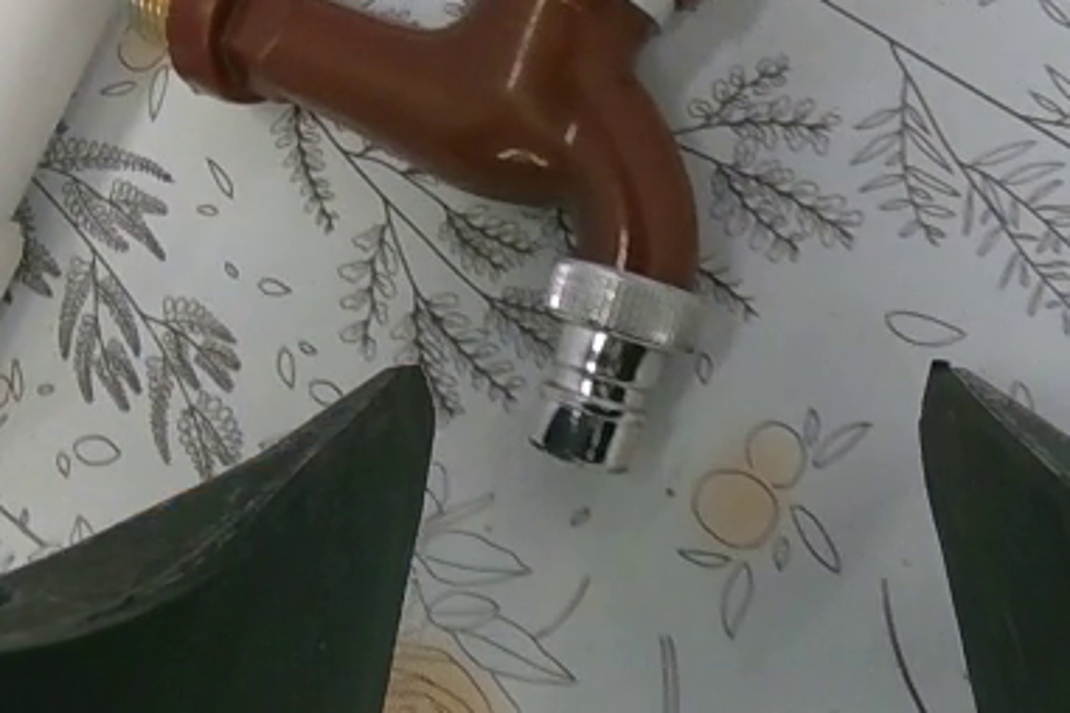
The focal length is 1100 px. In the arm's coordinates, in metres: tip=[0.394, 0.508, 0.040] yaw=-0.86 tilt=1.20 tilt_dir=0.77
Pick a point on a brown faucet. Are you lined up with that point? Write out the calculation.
Brown faucet: at (554, 54)
Spot straight below the gripper: (694, 422)
Error right in the image ~ -0.016 m
Error up in the image ~ 0.049 m
Image right, in the arm's axes = (cos(yaw), sin(yaw)) = (cos(-0.86), sin(-0.86)) = (0.652, -0.758)
Image up, in the arm's axes = (-sin(yaw), cos(yaw)) = (0.758, 0.652)
Move = error right * image right + error up * image up = -0.016 * (0.652, -0.758) + 0.049 * (0.758, 0.652) = (0.027, 0.044) m
Target = tip + move = (0.394, 0.508) + (0.027, 0.044) = (0.421, 0.552) m
Distance to move = sqrt(0.027**2 + 0.044**2) = 0.052 m
Lined up (within 0.02 m)? 0.052 >= 0.02, so no
